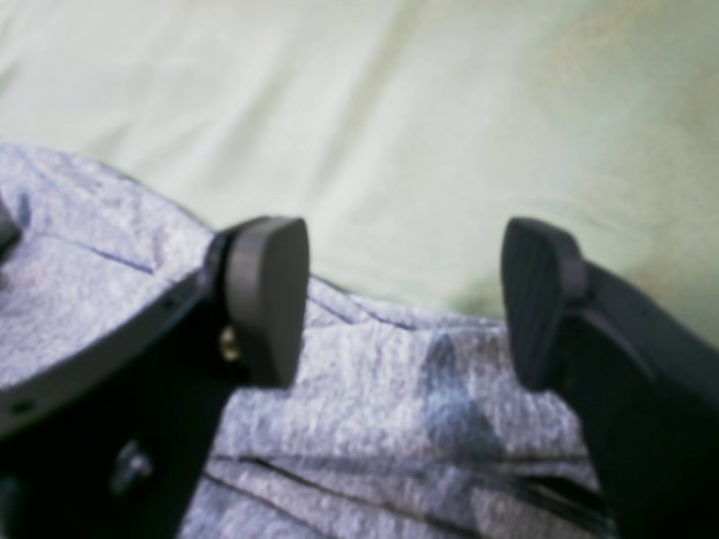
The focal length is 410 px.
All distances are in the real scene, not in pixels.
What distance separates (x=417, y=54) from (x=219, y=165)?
13.6 cm

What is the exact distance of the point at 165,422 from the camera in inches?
2.85

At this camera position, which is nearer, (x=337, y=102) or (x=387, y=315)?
(x=387, y=315)

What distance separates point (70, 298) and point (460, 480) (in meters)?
0.211

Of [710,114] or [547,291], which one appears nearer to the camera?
[547,291]

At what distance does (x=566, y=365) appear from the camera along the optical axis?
0.078m

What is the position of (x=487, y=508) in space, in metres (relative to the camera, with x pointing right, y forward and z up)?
(0.047, 0.145, -0.087)

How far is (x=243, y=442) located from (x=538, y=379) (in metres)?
0.141

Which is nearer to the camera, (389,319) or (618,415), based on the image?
(618,415)

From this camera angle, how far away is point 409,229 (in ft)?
0.669

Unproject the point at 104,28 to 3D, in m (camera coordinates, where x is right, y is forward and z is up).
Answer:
(-0.200, 0.345, 0.191)

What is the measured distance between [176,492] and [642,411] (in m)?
0.079

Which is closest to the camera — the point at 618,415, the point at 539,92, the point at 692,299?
the point at 618,415

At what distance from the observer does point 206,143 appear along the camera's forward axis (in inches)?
10.65

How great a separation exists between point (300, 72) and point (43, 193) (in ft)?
0.549

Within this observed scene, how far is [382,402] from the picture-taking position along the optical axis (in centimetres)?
16.8

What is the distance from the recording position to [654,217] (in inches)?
6.43

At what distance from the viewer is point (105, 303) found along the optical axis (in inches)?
8.58

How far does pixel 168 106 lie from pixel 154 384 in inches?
10.80

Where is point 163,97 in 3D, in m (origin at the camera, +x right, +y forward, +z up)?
(-0.133, 0.297, 0.118)

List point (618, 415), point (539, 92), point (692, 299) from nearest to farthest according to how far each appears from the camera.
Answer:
1. point (618, 415)
2. point (692, 299)
3. point (539, 92)

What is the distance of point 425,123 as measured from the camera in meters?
0.219

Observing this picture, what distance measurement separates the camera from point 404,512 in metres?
0.156
